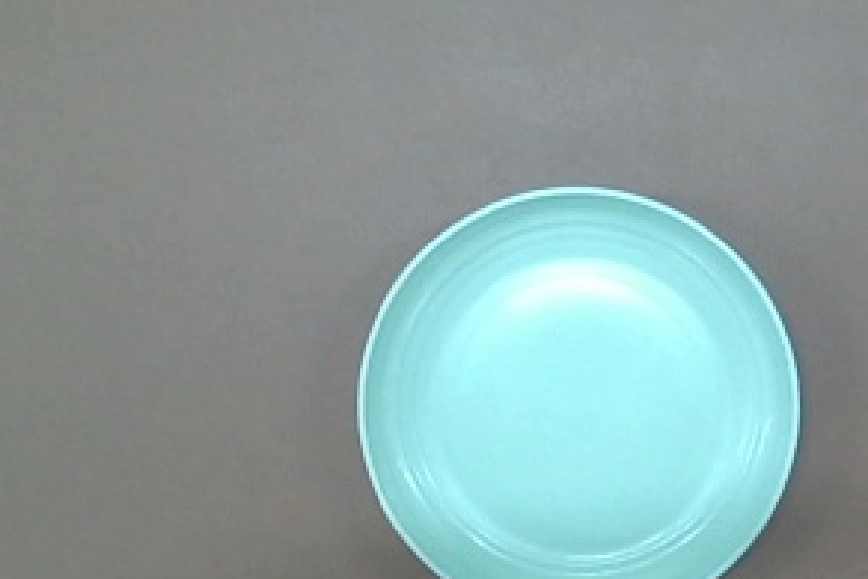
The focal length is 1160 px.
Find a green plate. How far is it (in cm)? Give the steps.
Location: (578, 408)
Endpoints: (358, 408), (801, 408)
Size in the image = 801 - 358 = 443 px
Actual size ~ 19.8 cm
Distance from the camera = focal length * actual size / size in the image = 1160 * 19.8 / 443 = 51.8 cm
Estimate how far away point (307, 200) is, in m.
0.532
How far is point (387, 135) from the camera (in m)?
0.527
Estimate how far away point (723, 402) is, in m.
0.529
